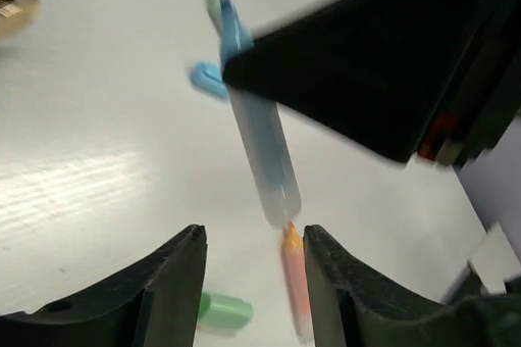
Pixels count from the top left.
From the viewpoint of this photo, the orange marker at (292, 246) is 36.4 cm away.
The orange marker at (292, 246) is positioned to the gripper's right.
